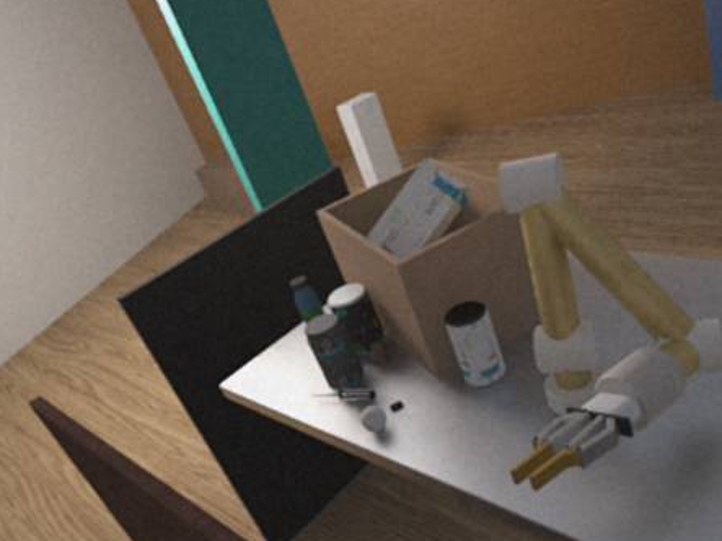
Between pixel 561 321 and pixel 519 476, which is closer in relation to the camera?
pixel 519 476

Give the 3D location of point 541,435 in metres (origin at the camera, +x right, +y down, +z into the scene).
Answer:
(0.194, 0.178, 0.715)

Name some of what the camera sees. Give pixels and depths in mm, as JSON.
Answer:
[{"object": "box", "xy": [419, 211], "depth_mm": 1104}, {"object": "can", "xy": [475, 343], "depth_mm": 1001}, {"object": "jar", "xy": [333, 352], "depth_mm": 1134}]

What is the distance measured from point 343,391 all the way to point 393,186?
1.462 ft

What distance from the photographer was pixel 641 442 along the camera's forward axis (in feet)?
2.71

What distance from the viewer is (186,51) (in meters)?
2.21

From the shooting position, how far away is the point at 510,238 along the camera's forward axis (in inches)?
41.92

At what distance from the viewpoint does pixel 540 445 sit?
0.70m

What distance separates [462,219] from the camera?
1362mm

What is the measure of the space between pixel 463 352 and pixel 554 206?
294 millimetres

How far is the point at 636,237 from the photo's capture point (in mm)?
2509

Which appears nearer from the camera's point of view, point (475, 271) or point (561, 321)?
point (561, 321)

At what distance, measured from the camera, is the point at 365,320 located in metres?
1.23

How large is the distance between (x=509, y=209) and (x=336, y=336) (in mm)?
405

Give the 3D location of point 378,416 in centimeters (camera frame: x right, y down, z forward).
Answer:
(2.8, 21.8, 102.2)

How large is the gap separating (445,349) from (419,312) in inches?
3.36

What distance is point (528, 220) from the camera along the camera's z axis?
844mm

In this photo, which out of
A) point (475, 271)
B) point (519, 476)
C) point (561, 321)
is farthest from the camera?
point (475, 271)
